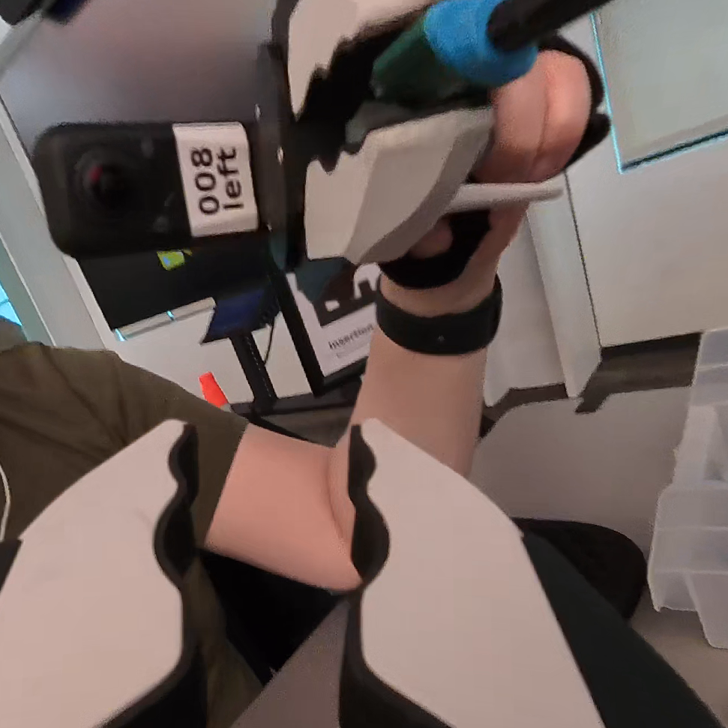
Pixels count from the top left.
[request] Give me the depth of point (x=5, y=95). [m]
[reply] 2.13 metres
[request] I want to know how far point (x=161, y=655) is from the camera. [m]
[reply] 0.07 metres
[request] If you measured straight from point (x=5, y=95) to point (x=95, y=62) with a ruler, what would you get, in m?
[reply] 0.54 metres
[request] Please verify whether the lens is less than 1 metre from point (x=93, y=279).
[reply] nope
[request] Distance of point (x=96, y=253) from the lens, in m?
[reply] 0.22 metres
